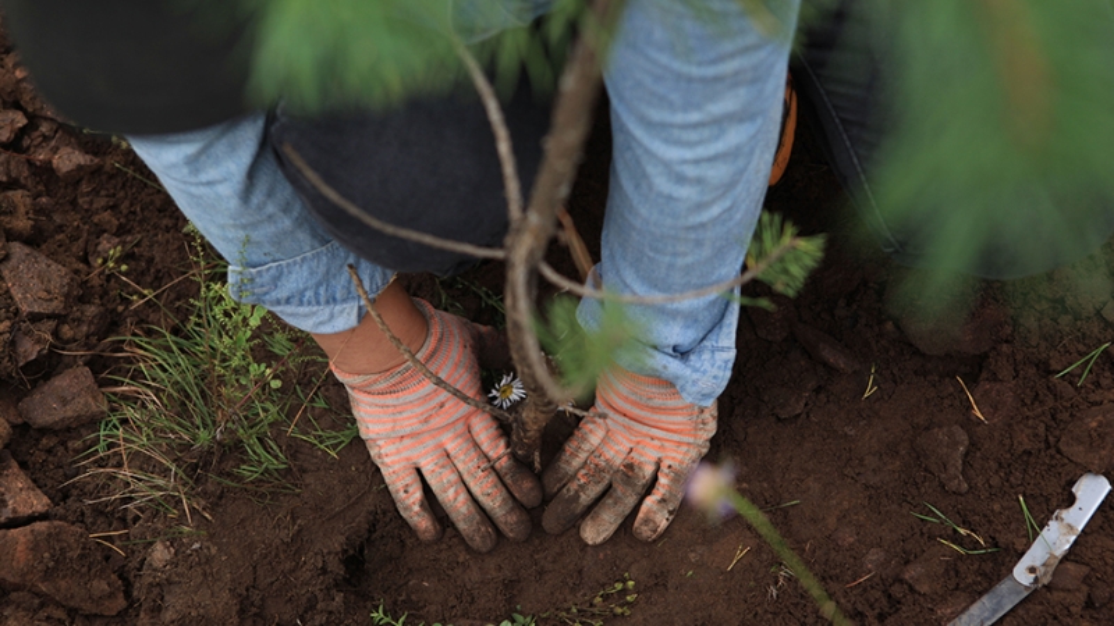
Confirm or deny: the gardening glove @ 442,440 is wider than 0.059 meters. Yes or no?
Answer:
Yes.
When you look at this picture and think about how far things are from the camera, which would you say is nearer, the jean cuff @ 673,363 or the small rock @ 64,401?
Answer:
The jean cuff.
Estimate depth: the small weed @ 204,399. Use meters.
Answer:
Approx. 1.008 meters.
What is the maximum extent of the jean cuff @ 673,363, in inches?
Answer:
Approx. 4.6 inches.
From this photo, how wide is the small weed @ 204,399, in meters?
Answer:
Approx. 0.174 meters.
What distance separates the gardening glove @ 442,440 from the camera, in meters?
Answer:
Approx. 0.959 meters.
